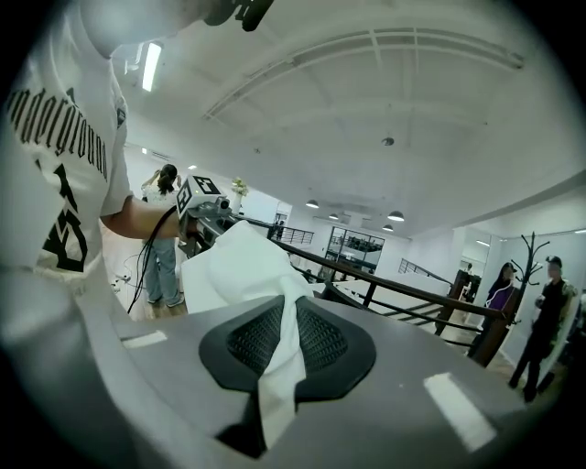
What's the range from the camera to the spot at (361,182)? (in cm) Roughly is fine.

443cm

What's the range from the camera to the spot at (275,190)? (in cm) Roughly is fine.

603cm

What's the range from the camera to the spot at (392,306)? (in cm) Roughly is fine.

109cm

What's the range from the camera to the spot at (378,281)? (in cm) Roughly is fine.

116cm

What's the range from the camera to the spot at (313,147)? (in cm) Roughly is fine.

362cm

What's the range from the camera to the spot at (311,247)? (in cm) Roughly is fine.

742cm

